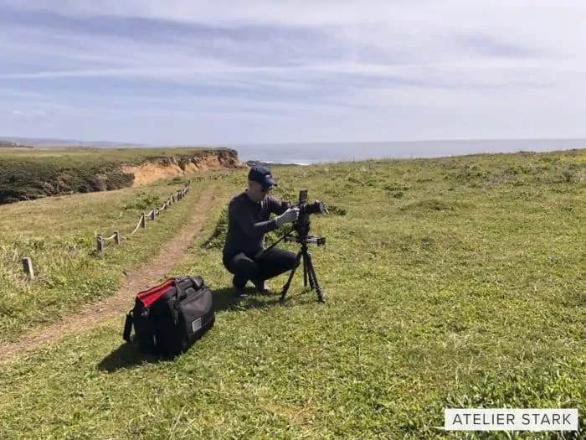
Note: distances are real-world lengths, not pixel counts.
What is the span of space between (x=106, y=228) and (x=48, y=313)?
10.9 meters

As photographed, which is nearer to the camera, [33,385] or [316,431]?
[316,431]

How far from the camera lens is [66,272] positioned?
10.0 m

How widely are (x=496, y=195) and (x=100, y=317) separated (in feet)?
56.4

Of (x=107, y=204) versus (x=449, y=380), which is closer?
(x=449, y=380)

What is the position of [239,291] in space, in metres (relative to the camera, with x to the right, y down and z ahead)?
(-1.00, 1.34, 8.67)

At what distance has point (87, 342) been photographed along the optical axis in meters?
7.12

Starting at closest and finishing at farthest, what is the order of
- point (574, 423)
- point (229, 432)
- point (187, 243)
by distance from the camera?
point (574, 423) → point (229, 432) → point (187, 243)

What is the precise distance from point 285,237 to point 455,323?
3.05m

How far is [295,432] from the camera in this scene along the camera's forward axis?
14.6 ft

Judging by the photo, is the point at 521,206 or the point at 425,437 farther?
the point at 521,206

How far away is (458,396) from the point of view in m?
4.55

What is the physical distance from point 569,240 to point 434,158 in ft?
110

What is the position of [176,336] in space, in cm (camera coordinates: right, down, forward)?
(-156, 155, 612)

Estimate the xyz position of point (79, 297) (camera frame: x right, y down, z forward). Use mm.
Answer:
(-4327, 1558, 9305)

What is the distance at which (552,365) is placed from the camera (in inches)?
194

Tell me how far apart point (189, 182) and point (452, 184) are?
74.0 feet

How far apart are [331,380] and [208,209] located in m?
18.9

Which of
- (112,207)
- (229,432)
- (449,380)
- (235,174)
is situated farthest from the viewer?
(235,174)

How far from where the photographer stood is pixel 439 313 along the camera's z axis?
290 inches

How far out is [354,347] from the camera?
246 inches

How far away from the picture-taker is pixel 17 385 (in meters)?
5.88

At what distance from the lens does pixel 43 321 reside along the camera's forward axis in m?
8.28
